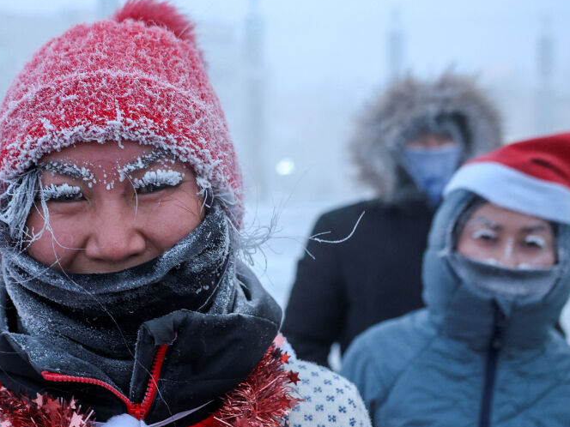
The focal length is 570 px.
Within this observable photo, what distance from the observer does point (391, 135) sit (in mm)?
2796

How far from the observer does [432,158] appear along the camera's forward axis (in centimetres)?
261

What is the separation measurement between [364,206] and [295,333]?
62 centimetres

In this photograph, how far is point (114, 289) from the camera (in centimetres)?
95

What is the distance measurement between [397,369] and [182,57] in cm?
117

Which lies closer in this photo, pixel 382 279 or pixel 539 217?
pixel 539 217

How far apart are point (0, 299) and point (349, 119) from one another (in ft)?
8.10

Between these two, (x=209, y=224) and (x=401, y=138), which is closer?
(x=209, y=224)

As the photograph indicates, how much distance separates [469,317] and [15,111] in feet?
4.58

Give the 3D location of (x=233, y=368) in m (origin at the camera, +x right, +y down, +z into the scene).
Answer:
(-0.09, 0.27, 1.01)

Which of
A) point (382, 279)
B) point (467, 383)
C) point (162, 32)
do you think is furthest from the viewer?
point (382, 279)

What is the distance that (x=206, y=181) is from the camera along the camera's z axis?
106 centimetres

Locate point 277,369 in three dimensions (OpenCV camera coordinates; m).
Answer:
(-0.01, 0.30, 1.10)

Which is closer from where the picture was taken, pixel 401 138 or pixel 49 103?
pixel 49 103

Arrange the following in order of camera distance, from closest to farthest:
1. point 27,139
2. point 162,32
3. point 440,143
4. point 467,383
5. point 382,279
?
point 27,139 → point 162,32 → point 467,383 → point 382,279 → point 440,143

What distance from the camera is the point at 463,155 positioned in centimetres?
277

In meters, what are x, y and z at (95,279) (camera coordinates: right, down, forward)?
(-0.32, 0.11, 0.95)

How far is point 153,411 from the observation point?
0.96 metres

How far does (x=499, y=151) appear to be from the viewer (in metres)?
2.00

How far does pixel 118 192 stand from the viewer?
3.16ft

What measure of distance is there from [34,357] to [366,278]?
158 centimetres

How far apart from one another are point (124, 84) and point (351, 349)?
1.27 m

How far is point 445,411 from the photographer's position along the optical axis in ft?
5.62
